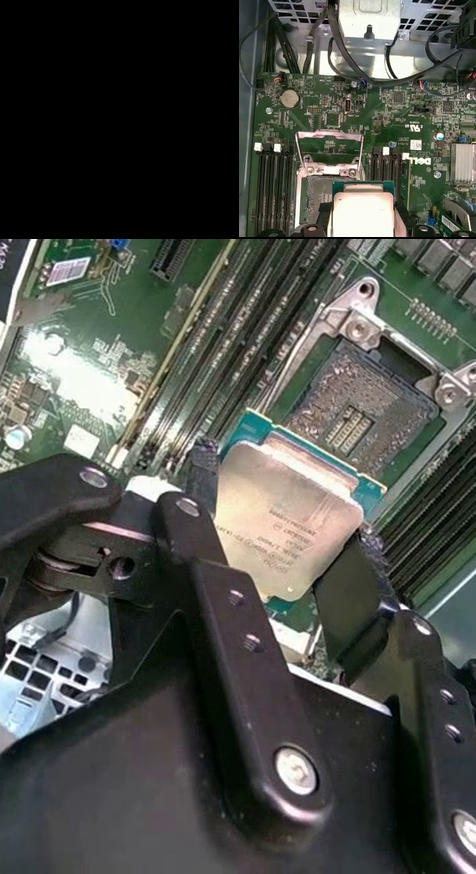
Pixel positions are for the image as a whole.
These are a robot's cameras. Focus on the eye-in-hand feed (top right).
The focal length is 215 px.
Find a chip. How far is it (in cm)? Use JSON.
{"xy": [363, 219], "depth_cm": 14.8}
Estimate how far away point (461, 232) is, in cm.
10.4
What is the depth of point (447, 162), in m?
0.244
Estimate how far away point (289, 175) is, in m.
0.236
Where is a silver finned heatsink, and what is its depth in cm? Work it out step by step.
Location: (472, 163)
Opposite edges: (472, 144), (472, 182)
Apparent span = 182 − 144 = 38 px
Actual span ≈ 4.1 cm
Distance from the camera = focal length × actual span ÷ apparent span = 215 × 4.1 ÷ 38 = 23.2 cm
